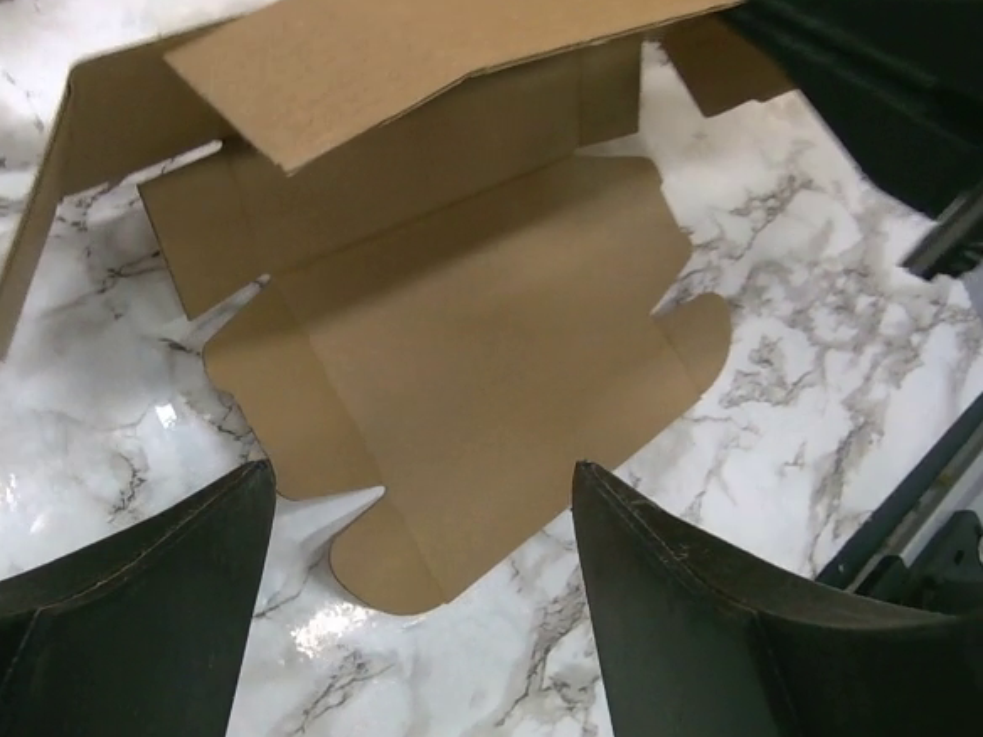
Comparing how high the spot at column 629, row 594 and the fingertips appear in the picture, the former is lower.
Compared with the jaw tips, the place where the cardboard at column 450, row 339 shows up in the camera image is higher.
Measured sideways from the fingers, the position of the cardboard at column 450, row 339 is 7mm to the right.
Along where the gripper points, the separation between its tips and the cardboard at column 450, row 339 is 116mm.
